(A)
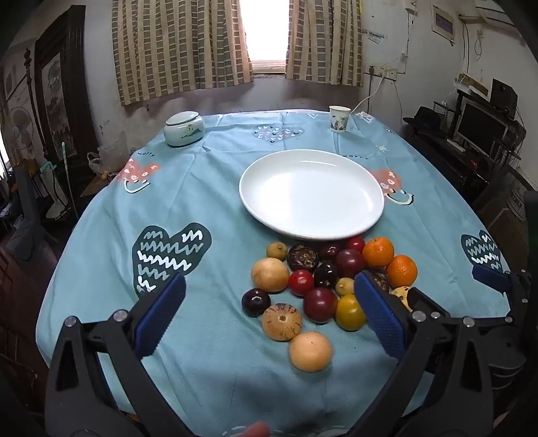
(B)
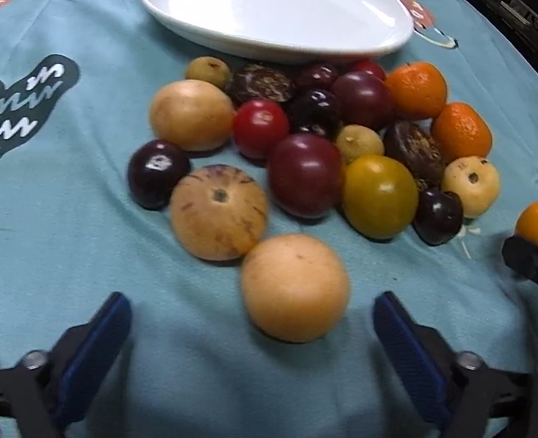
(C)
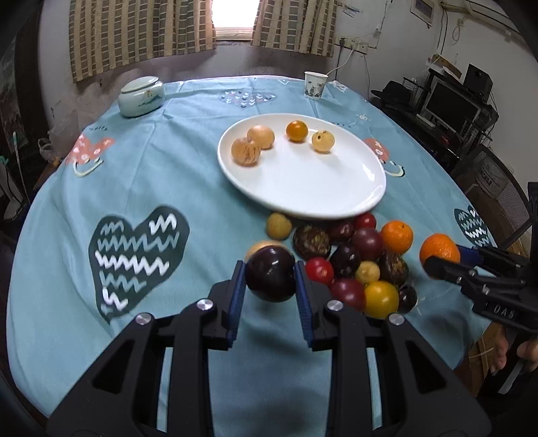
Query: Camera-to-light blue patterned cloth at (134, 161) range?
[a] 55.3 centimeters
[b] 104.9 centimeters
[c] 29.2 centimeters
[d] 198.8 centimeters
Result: c
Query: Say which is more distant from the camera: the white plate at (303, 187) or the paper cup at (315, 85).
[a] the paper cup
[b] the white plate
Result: a
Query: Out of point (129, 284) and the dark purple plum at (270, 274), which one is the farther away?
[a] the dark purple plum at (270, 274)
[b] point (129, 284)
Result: b
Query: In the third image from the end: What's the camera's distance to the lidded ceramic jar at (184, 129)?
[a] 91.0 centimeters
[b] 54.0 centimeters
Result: b
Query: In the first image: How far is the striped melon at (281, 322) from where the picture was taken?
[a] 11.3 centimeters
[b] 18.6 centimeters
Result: b
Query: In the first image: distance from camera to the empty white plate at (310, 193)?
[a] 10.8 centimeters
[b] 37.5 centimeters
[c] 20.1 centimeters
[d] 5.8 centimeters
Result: b
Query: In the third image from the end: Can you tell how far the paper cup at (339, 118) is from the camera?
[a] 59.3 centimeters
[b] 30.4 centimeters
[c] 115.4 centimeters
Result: a
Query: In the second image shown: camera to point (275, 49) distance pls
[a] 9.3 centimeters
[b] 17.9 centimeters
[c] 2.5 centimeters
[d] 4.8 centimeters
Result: b
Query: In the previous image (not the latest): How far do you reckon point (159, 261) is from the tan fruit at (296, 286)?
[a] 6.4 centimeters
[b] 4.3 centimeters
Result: a
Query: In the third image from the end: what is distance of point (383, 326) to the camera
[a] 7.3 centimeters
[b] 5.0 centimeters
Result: a
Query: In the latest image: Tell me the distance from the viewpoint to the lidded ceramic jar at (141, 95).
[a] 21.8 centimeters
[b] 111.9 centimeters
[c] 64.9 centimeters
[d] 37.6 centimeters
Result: d
